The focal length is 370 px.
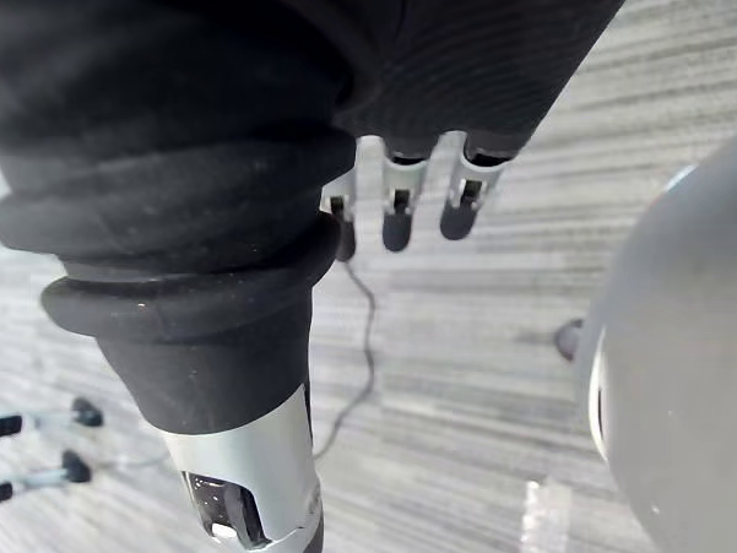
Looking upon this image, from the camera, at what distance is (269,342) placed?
0.203 ft

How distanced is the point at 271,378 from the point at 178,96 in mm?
44

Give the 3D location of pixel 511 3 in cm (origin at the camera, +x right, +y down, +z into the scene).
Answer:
(2.4, -4.5, 6.3)

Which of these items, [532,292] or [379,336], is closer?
[532,292]

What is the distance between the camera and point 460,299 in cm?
65.1

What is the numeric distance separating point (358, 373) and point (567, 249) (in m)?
0.43

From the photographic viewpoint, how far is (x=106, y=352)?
0.06 m

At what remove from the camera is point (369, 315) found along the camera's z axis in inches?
29.09

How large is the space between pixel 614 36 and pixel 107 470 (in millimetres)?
1683

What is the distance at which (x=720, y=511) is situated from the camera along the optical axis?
0.11 meters

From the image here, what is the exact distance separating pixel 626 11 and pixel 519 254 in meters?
0.39

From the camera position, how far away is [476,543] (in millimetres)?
603

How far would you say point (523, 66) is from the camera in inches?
3.13

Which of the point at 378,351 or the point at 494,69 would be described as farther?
the point at 378,351

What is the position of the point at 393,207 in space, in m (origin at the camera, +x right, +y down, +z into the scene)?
(0.012, -0.034, 0.188)

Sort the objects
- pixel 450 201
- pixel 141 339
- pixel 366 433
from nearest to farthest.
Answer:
1. pixel 141 339
2. pixel 450 201
3. pixel 366 433

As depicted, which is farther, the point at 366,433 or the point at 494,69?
the point at 366,433

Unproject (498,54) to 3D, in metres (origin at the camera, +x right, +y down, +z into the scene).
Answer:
(0.025, -0.043, 0.074)

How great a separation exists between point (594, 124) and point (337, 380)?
2.074ft

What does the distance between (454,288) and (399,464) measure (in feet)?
1.12

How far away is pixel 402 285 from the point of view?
2.326 ft

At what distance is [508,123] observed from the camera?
99 millimetres

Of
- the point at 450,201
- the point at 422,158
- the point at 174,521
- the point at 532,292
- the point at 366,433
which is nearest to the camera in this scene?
the point at 422,158
